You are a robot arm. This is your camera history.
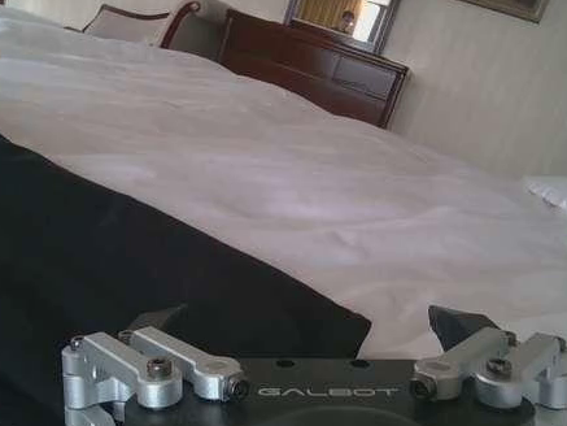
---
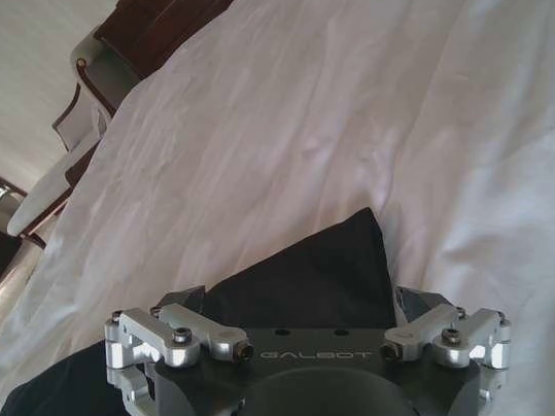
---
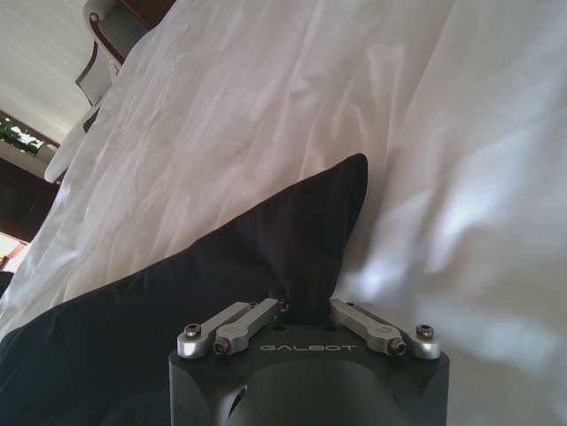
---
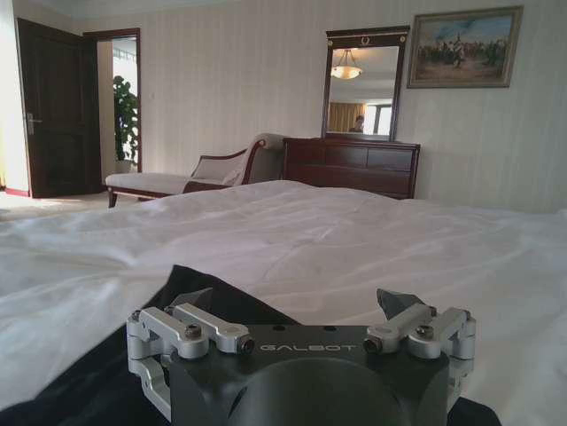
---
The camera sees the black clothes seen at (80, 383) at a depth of 0.227 m.
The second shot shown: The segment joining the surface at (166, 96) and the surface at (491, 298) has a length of 1.060 m.
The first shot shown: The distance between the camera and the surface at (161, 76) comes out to 1.010 m.
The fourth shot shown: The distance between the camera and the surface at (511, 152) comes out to 2.917 m.
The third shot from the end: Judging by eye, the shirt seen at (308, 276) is 0.341 m from the camera.
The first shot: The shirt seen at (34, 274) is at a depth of 0.244 m.
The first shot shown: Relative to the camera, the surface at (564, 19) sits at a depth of 3.045 m.
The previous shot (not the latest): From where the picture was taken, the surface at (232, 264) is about 0.272 m away.
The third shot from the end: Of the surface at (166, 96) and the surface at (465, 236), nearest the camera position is the surface at (465, 236).
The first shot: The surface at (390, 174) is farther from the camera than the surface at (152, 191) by 0.355 m.
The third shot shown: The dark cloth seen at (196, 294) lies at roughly 0.284 m from the camera.
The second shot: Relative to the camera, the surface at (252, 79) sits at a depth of 0.734 m.
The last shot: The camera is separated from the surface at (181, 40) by 3.938 m.
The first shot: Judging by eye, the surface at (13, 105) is 0.473 m from the camera.
